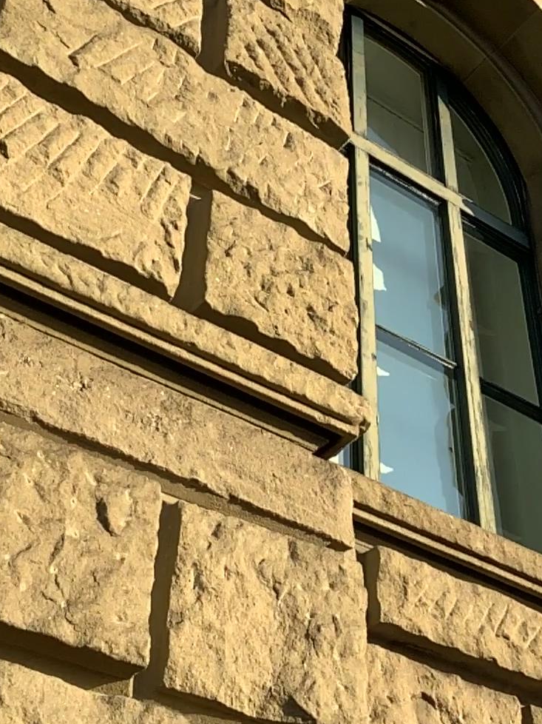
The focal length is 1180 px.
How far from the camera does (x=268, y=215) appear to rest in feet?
11.0

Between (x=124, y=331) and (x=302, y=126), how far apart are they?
1213mm

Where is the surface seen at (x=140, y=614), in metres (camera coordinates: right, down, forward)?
(-0.26, 0.50, 2.34)

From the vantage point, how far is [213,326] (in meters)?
2.97

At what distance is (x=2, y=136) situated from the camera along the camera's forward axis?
2856 mm

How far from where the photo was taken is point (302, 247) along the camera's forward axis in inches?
132

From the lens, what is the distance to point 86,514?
2376mm

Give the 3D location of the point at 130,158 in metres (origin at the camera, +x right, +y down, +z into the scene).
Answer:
(-0.37, -0.53, 3.10)

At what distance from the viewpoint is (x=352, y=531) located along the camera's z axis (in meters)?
3.21

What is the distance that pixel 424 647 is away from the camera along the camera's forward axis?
322 cm

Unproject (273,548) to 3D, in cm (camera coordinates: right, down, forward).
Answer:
(1, 42, 269)

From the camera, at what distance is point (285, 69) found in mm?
3813

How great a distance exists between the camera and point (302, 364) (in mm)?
3104
